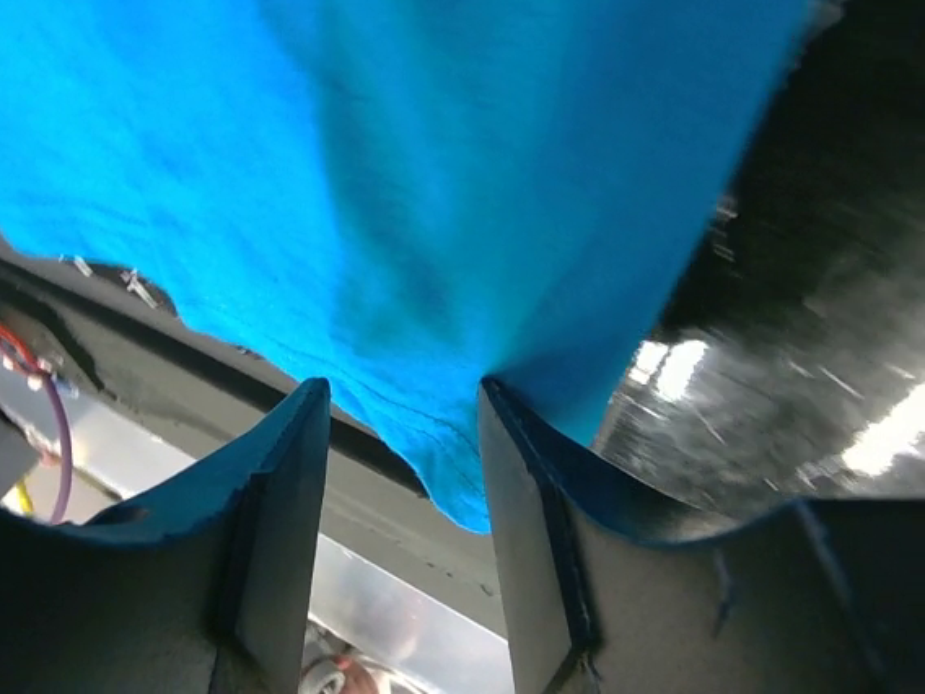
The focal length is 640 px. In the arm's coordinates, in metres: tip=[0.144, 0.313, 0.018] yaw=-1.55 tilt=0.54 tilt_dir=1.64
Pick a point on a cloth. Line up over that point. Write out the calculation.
Cloth: pixel (416, 155)
Where the gripper would land: (409, 383)
Offset right in the picture ≈ -0.001 m
Offset up in the picture ≈ 0.063 m
Picture right, in the arm's axes = (cos(yaw), sin(yaw)) = (cos(-1.55), sin(-1.55)) = (0.021, -1.000)
Picture up, in the arm's axes = (-sin(yaw), cos(yaw)) = (1.000, 0.021)
Move = offset right × picture right + offset up × picture up = -0.001 × (0.021, -1.000) + 0.063 × (1.000, 0.021) = (0.063, 0.002) m
Target = tip + move = (0.144, 0.313) + (0.063, 0.002) = (0.207, 0.315) m
Distance to move = √(0.063² + 0.002²) = 0.063 m
Lined up already (within 0.02 m)? 0.063 ≥ 0.02, so no
